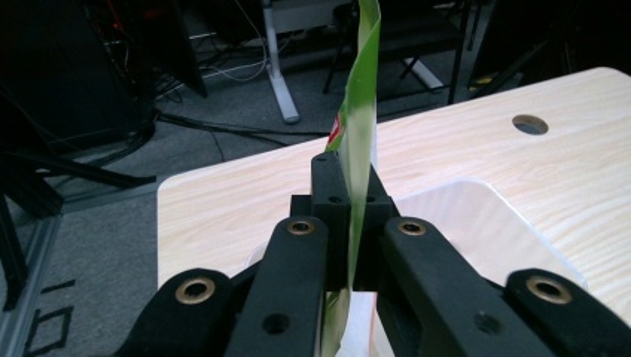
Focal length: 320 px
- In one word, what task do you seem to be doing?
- Grasping
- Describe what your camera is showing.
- A black gripper holds a thin green item with a bit of red on it above a pale bin on a light wooden table, with dark furniture and cables on the grey floor behind.
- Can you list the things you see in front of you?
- I see a black gripper, a thin green item, a whitish plastic bin, a light wooden table with a round hole, a chair, cables and a grey carpeted floor.
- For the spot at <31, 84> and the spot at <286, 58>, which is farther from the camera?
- the spot at <286, 58>
